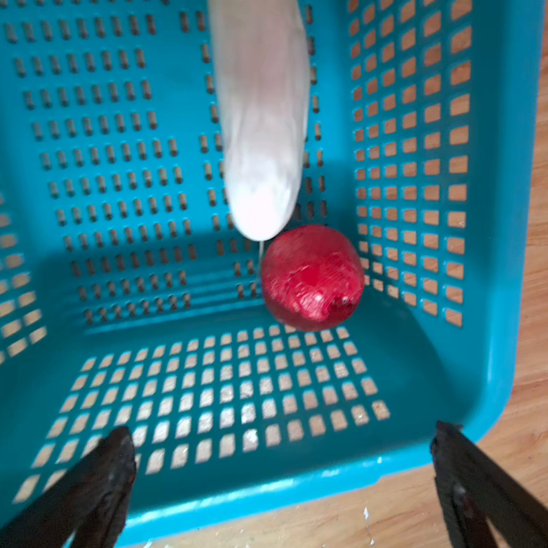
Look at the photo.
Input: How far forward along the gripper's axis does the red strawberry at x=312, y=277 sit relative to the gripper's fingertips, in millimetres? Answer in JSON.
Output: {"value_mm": 79}
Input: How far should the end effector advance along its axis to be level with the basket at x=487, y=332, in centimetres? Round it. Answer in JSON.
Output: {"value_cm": 4}
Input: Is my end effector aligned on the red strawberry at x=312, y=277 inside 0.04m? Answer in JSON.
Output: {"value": true}
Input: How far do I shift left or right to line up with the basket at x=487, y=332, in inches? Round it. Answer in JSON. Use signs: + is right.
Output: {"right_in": 3}
